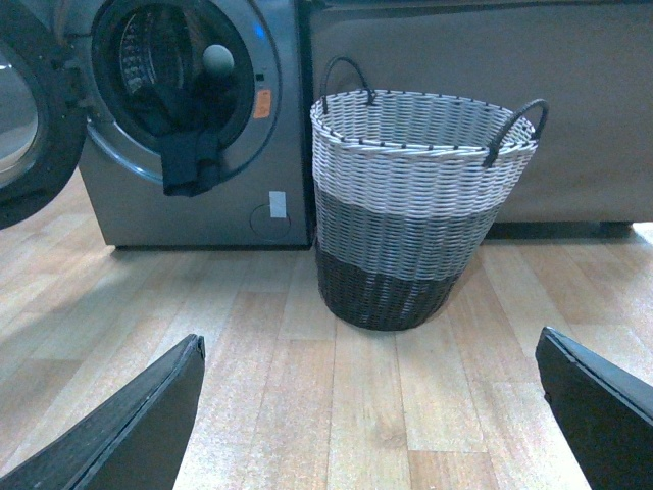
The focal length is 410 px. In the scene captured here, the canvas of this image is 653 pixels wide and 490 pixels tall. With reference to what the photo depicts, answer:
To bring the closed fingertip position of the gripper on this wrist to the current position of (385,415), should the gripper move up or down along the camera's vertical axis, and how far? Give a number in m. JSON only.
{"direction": "down", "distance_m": 0.266}

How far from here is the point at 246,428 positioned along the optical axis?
0.686 m

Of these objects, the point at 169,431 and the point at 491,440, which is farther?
the point at 491,440

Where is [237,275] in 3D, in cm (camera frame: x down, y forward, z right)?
(6.6, 106.8, -23.5)

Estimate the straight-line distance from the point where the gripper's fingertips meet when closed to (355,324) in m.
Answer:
0.786

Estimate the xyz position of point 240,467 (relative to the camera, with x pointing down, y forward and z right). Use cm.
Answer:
(33.6, 62.4, -13.4)

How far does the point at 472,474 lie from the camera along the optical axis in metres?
0.606

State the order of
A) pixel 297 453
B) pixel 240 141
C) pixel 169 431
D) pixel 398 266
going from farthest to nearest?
pixel 240 141, pixel 398 266, pixel 297 453, pixel 169 431

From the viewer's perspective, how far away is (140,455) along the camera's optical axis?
0.073m

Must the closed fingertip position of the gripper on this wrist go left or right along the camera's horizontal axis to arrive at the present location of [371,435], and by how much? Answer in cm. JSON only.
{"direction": "right", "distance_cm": 6.7}

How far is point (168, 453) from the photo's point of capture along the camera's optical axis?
8.3 cm

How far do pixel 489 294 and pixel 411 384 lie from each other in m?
0.343

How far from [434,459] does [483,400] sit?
0.534ft

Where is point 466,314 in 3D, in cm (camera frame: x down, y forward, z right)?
(14.8, 92.3, 31.8)

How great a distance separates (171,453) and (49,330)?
1043 mm

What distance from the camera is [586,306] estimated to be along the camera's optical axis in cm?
92.5

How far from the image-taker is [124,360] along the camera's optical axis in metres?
0.838

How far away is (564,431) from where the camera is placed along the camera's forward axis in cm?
8.7

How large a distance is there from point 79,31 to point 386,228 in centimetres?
72.5

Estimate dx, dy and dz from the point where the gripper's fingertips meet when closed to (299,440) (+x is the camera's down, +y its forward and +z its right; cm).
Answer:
(29.0, 56.4, -5.3)

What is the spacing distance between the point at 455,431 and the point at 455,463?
0.203 ft

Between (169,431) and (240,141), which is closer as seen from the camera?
(169,431)

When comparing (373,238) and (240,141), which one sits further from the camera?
(240,141)

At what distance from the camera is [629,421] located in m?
0.072

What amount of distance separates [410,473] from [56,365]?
0.723 meters

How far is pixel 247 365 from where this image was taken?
818 mm

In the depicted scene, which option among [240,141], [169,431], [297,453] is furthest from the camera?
[240,141]
